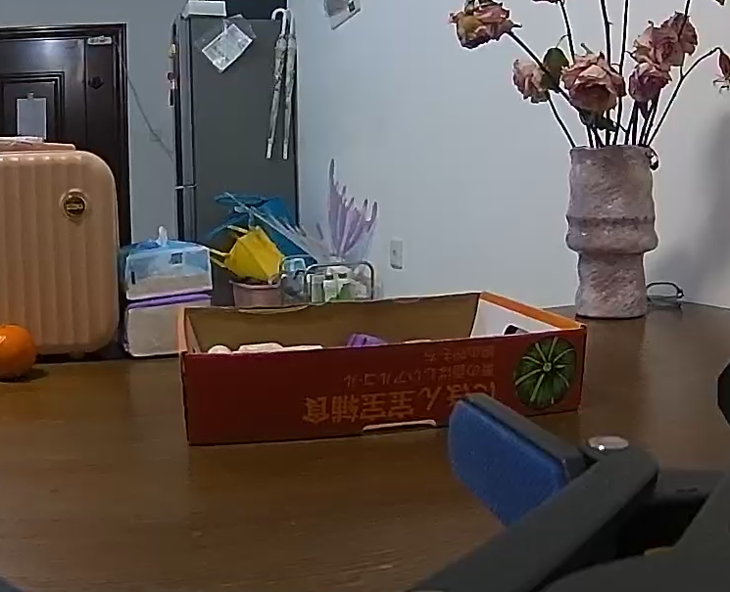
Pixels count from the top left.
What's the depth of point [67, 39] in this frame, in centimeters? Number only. 459.6
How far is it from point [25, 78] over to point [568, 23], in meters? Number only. 4.307
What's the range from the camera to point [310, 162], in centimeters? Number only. 327.5
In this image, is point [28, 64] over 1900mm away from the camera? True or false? True.
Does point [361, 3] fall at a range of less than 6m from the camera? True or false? True.
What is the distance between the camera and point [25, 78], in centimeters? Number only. 453.4
